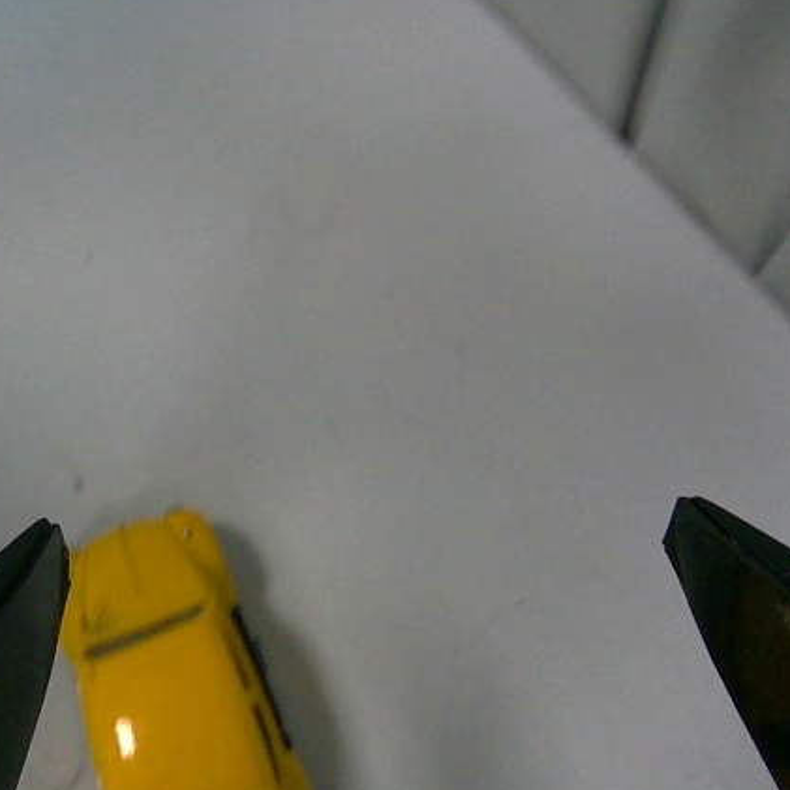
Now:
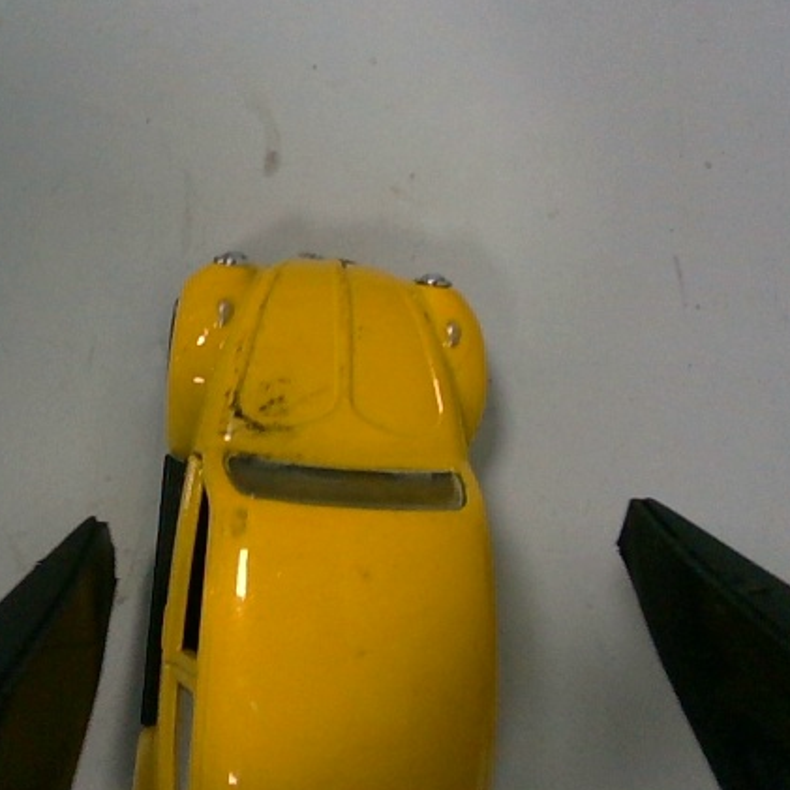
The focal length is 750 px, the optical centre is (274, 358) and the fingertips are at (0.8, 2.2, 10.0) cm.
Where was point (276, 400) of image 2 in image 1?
[104, 610]
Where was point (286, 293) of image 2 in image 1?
[95, 556]
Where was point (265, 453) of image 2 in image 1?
[105, 640]
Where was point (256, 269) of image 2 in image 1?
[77, 552]
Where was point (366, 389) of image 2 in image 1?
[146, 583]
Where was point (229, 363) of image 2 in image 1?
[77, 602]
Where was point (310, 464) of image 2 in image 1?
[127, 634]
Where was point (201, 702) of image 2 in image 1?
[101, 773]
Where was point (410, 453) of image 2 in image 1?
[177, 602]
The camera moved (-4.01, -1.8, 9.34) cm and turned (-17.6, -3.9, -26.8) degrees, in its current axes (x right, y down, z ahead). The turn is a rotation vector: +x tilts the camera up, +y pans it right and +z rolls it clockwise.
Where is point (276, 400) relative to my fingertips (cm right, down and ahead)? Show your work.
Match in image 1: (104, 610)
Lens distortion: small
Corrected for the turn = (104, 610) rotated by (17.6, 3.9, 26.8) degrees = (122, 291)
Parallax in x = 122 - 276 = -154 px
Pixels from centre = 122 - 274 = -152 px
Depth = (focal length * move right - pixels from centre * move ahead) / parallax = (750 * (-4.01) - (-152) * 9.34) / (-154) = (-3007.5 - (-1419.68)) / (-154) = -1587.82 / (-154) = 10.3 cm
Right of the camera = (x - centre x) * depth / focal length = (276 - 274) * 10.3 / 750 = 0.0 cm
Down from the camera = (y - centre y) * depth / focal length = (400 - 358) * 10.3 / 750 = 0.6 cm
From the fingertips = (right, down, depth) - fingertips = (0.0, 0.6, 10.3) - (0.8, 2.2, 10.0) = (-0.8, -1.6, 0.3) cm
Would closing now pinch that exact spot? maybe
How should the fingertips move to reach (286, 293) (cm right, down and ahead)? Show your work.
Match in image 1: (95, 556)
Lens distortion: small
Corrected for the turn = (95, 556) rotated by (17.6, 3.9, 26.8) degrees = (134, 242)
Parallax in x = 134 - 286 = -152 px
Pixels from centre = 134 - 274 = -140 px
Depth = (focal length * move right - pixels from centre * move ahead) / parallax = (750 * (-4.01) - (-140) * 9.34) / (-152) = (-3007.5 - (-1307.6)) / (-152) = -1699.9 / (-152) = 11.2 cm
Right of the camera = (x - centre x) * depth / focal length = (286 - 274) * 11.2 / 750 = 0.2 cm
Down from the camera = (y - centre y) * depth / focal length = (293 - 358) * 11.2 / 750 = -1.0 cm
From the fingertips = (right, down, depth) - fingertips = (0.2, -1.0, 11.2) - (0.8, 2.2, 10.0) = (-0.6, -3.2, 1.2) cm
Would closing now pinch that exact spot? no
